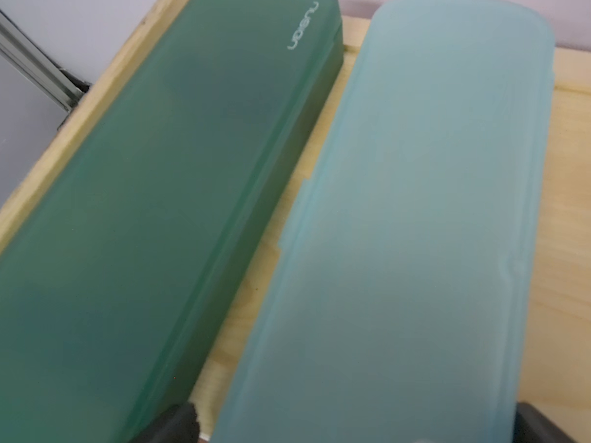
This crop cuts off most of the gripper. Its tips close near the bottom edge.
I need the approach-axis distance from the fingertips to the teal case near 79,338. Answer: Still 1.4 cm.
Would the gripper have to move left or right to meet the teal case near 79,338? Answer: Left, judging by the image.
